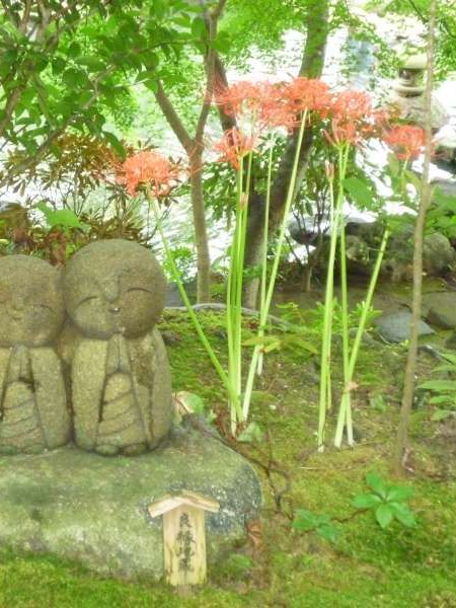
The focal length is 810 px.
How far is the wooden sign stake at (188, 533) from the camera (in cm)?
228.3
